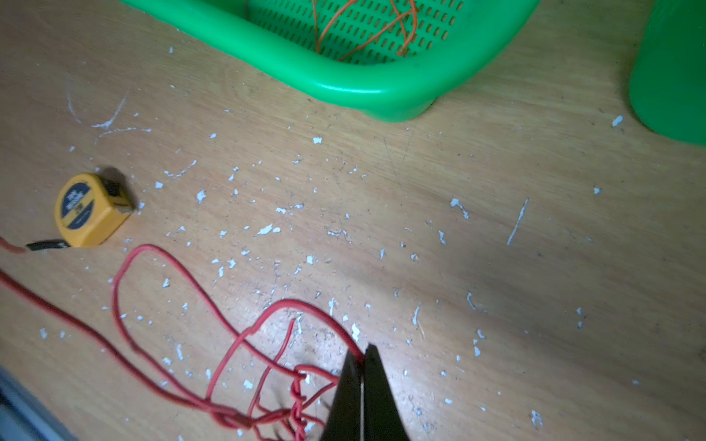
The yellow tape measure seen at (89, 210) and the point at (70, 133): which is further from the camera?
point at (70, 133)
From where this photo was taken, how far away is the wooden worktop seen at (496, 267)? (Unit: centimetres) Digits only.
16.6
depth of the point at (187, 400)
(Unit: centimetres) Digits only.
20.2
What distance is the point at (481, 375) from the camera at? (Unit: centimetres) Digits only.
16.1
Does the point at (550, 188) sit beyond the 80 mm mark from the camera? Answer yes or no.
yes
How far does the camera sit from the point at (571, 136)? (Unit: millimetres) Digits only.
165
